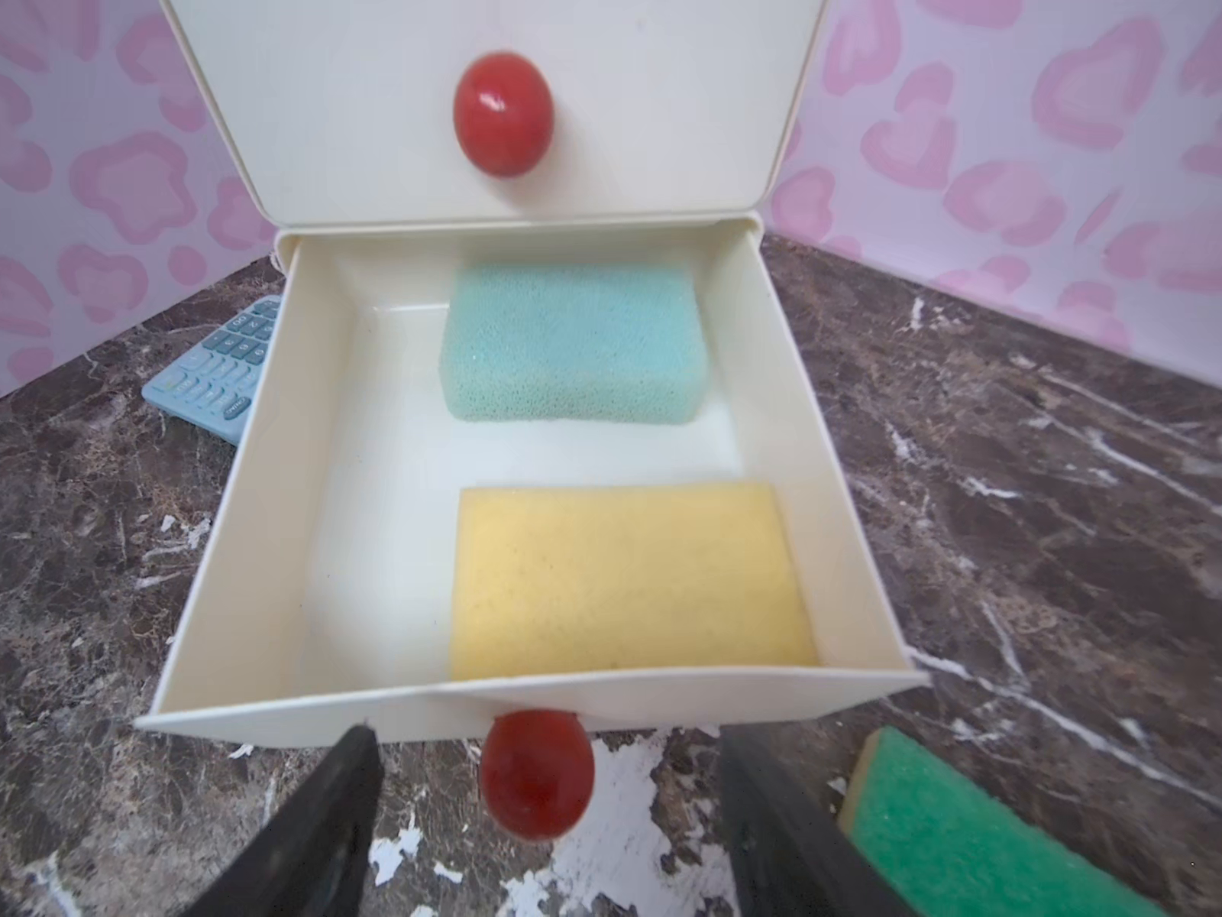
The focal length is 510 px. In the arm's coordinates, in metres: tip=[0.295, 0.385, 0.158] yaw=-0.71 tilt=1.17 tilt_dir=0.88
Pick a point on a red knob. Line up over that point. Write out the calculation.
Red knob: at (500, 103)
Going straight down, the gripper lands at: (553, 801)
Gap right in the image ≈ -0.013 m
Gap up in the image ≈ 0.153 m
Image right, in the arm's axes = (cos(yaw), sin(yaw)) = (cos(-0.71), sin(-0.71)) = (0.758, -0.652)
Image up, in the arm's axes = (-sin(yaw), cos(yaw)) = (0.652, 0.758)
Move = gap right × image right + gap up × image up = -0.013 × (0.758, -0.652) + 0.153 × (0.652, 0.758) = (0.090, 0.124) m
New position = tip + move = (0.295, 0.385) + (0.090, 0.124) = (0.385, 0.509) m
Length of the move = √(0.090² + 0.124²) = 0.153 m
Already lined up (within 0.02 m)? 0.153 ≥ 0.02, so no
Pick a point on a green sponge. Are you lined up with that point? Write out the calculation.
Green sponge: at (954, 851)
Going straight down, the gripper lands at: (553, 801)
Gap right in the image ≈ 0.140 m
Gap up in the image ≈ -0.001 m
Image right, in the arm's axes = (cos(yaw), sin(yaw)) = (cos(-0.71), sin(-0.71)) = (0.758, -0.652)
Image up, in the arm's axes = (-sin(yaw), cos(yaw)) = (0.652, 0.758)
Move = gap right × image right + gap up × image up = 0.140 × (0.758, -0.652) + (-0.001) × (0.652, 0.758) = (0.105, -0.092) m
New position = tip + move = (0.295, 0.385) + (0.105, -0.092) = (0.400, 0.293) m
Length of the move = √(0.105² + (-0.092)²) = 0.140 m
Lined up (within 0.02 m)? 0.140 ≥ 0.02, so no
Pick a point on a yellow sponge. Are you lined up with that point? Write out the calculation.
Yellow sponge: at (602, 578)
Going straight down, the gripper lands at: (553, 801)
Gap right in the image ≈ 0.017 m
Gap up in the image ≈ 0.062 m
Image right, in the arm's axes = (cos(yaw), sin(yaw)) = (cos(-0.71), sin(-0.71)) = (0.758, -0.652)
Image up, in the arm's axes = (-sin(yaw), cos(yaw)) = (0.652, 0.758)
Move = gap right × image right + gap up × image up = 0.017 × (0.758, -0.652) + 0.062 × (0.652, 0.758) = (0.053, 0.036) m
New position = tip + move = (0.295, 0.385) + (0.053, 0.036) = (0.348, 0.421) m
Length of the move = √(0.053² + 0.036²) = 0.064 m
Lined up (within 0.02 m)? 0.064 ≥ 0.02, so no
